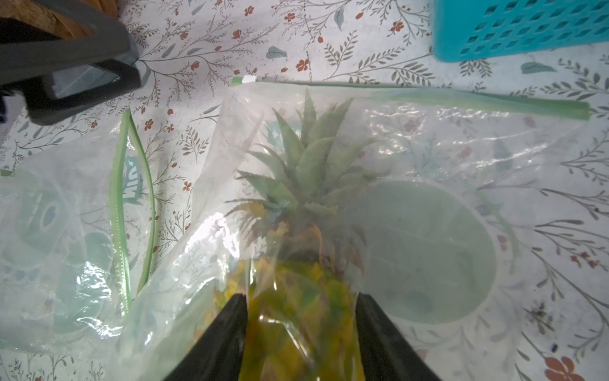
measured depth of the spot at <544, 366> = 5.4 inches
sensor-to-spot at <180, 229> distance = 9.8 inches
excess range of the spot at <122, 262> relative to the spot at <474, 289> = 3.8 inches
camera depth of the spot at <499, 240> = 6.3 inches
